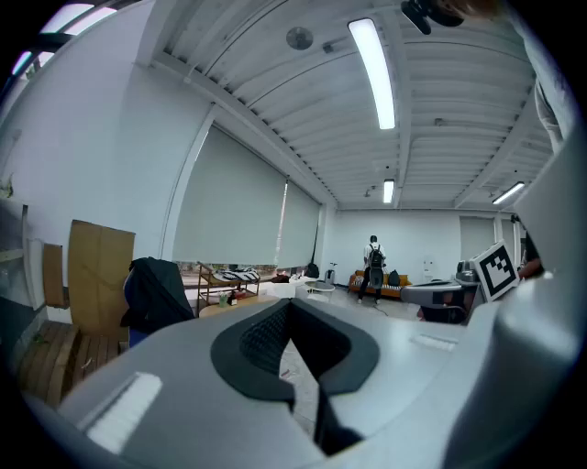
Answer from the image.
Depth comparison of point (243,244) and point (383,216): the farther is point (383,216).
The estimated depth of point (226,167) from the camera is 1.70 m.
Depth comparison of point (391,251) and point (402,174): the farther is point (391,251).
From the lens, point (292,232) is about 3.04 m away.
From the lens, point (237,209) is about 1.90 m away.
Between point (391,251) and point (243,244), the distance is 4.20 m.
